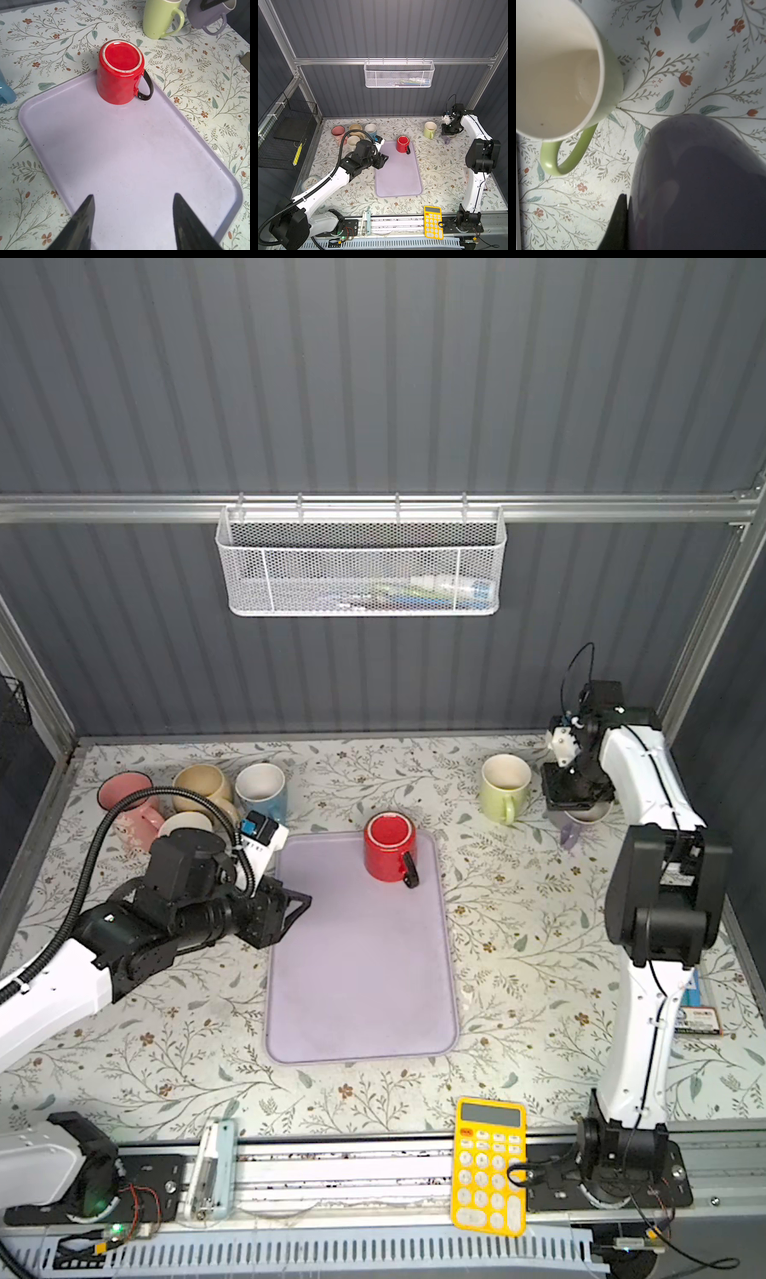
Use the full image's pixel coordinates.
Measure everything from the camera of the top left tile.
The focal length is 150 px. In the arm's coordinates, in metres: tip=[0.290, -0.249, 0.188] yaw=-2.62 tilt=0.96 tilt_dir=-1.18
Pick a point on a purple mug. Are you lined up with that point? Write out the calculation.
Purple mug: pixel (204, 15)
Going straight down, the gripper lands at: (112, 201)
Offset right in the image ~ 0.200 m
Offset up in the image ~ 0.382 m
Image right, in the arm's axes = (cos(yaw), sin(yaw)) = (cos(-2.62), sin(-2.62)) = (-0.867, -0.498)
Image up, in the arm's axes = (-sin(yaw), cos(yaw)) = (0.498, -0.867)
Move = offset right * image right + offset up * image up = 0.200 * (-0.867, -0.498) + 0.382 * (0.498, -0.867) = (0.017, -0.431) m
Goal = tip + move = (0.290, -0.249) + (0.017, -0.431) = (0.307, -0.680) m
Distance to move = sqrt(0.017**2 + (-0.431)**2) = 0.431 m
Lined up (within 0.02 m)? 0.431 >= 0.02, so no
